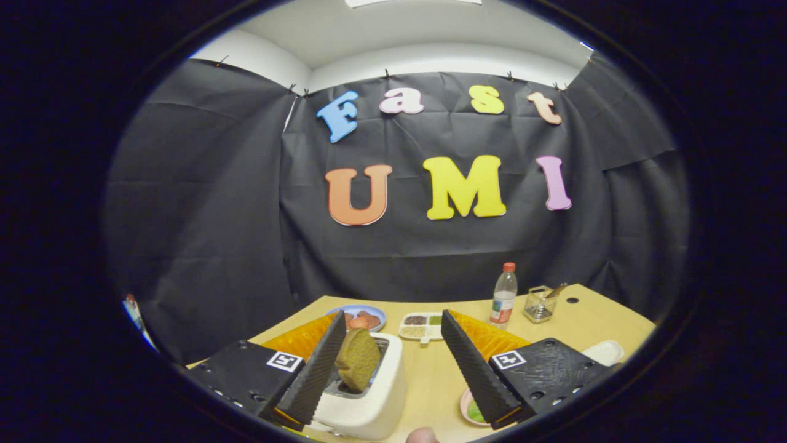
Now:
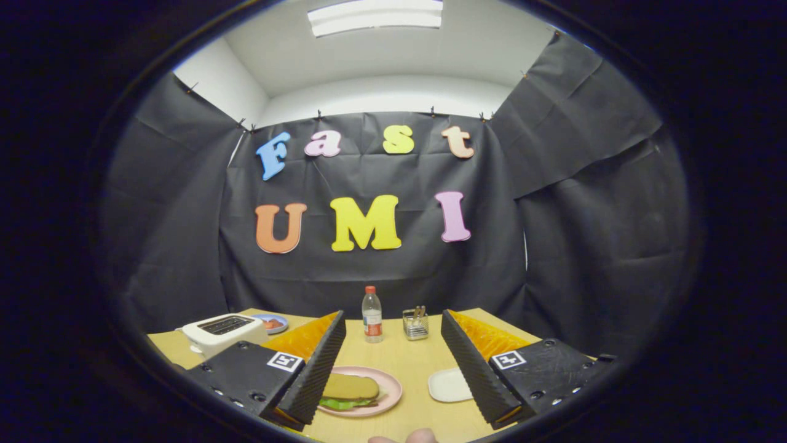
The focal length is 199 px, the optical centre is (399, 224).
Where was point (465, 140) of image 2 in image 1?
[550, 107]
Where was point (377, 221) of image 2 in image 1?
[480, 184]
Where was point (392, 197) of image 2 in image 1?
[493, 158]
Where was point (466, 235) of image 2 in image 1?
[568, 203]
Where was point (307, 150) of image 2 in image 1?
[383, 107]
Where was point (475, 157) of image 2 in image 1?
[563, 124]
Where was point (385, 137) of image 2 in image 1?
[471, 96]
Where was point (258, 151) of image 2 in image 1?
[319, 113]
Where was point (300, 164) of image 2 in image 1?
[377, 123]
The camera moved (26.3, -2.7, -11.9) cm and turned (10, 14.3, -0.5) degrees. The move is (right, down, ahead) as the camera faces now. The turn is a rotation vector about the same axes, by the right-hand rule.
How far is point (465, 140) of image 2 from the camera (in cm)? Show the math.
Same point in image 1: (550, 107)
Lens distortion: too large to triangulate
Depth by eye ≈ 116.4 cm
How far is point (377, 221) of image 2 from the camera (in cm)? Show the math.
Same point in image 1: (480, 184)
Lens distortion: too large to triangulate
Depth by eye ≈ 102.5 cm
